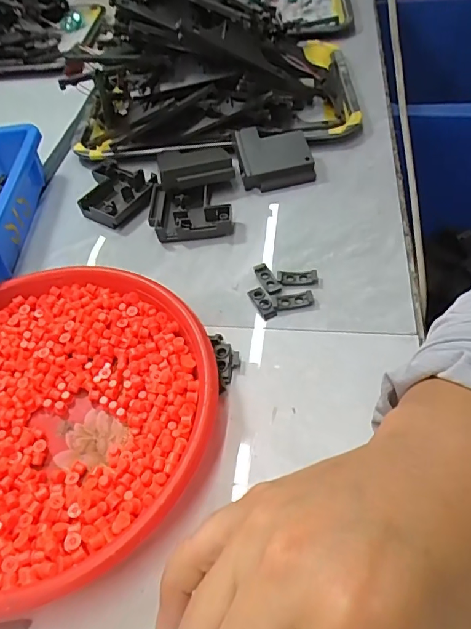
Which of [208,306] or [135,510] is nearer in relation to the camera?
[135,510]

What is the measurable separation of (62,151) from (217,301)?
1.039 feet

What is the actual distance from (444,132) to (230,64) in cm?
38.9

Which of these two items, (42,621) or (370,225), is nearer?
(42,621)

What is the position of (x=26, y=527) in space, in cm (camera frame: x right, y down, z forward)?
(-12.6, 12.8, 28.0)

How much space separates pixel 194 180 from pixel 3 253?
0.651 ft

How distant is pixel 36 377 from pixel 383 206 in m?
0.36

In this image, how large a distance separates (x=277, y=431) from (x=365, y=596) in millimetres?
221

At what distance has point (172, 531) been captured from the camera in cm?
29.1

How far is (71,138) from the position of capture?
579 millimetres

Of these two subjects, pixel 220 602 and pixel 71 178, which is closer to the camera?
pixel 220 602

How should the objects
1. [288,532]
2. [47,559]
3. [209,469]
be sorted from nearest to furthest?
[288,532] → [47,559] → [209,469]

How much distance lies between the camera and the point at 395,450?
15.5 cm

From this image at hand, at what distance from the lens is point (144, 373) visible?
13.80 inches

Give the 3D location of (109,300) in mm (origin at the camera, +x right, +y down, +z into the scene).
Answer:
(-105, -12, 389)

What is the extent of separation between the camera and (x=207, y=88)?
0.53 metres

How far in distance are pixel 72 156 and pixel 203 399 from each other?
15.55 inches

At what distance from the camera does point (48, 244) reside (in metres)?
0.48

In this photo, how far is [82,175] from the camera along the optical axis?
0.55m

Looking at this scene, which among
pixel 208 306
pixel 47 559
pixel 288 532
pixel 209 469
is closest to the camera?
pixel 288 532

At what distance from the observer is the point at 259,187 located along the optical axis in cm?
49.9

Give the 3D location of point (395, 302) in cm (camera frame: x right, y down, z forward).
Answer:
(13.5, -1.0, 39.1)

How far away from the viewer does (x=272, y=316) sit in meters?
0.39
